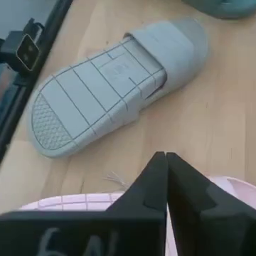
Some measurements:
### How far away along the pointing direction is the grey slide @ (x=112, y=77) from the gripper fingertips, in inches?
8.2 inches

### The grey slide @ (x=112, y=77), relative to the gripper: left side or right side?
left

